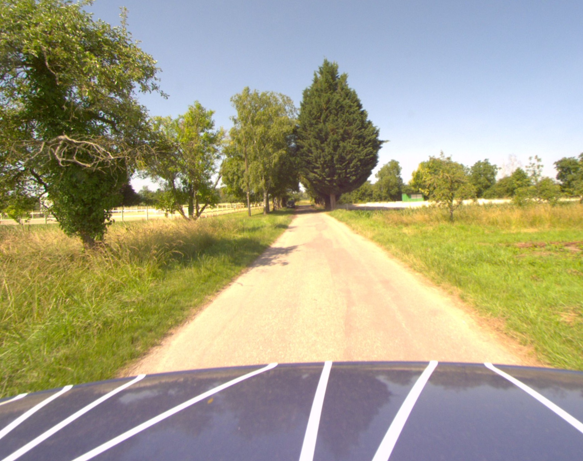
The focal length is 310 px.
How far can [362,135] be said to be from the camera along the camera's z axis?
34.5 metres

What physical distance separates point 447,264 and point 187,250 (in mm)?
6968

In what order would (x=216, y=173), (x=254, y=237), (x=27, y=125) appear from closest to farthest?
(x=27, y=125) → (x=254, y=237) → (x=216, y=173)

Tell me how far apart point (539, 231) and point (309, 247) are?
1071 centimetres

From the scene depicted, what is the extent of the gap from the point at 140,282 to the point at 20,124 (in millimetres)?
4113

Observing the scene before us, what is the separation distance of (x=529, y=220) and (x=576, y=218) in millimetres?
3024

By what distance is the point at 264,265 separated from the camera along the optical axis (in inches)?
342

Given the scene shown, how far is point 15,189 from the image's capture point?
825 centimetres

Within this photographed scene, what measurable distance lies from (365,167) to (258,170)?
41.0 ft

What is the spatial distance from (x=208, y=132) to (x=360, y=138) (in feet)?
77.6

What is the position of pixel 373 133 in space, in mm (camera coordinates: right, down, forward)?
(10098, -11675, 35874)

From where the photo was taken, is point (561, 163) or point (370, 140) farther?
point (561, 163)

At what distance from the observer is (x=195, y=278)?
694 centimetres

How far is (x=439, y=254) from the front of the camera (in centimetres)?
779

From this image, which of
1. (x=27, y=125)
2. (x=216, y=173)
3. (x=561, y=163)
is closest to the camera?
(x=27, y=125)

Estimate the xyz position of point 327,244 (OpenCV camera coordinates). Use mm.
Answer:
(1422, 518, 11679)

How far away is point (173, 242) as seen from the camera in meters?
9.50

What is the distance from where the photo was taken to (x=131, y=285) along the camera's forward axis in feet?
20.8

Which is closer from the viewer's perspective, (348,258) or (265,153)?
(348,258)

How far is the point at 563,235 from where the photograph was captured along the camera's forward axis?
1209cm

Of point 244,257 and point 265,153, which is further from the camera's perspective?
point 265,153

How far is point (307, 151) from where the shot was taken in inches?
1385

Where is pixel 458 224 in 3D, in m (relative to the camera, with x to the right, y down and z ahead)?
(8.06, -0.26, 14.06)
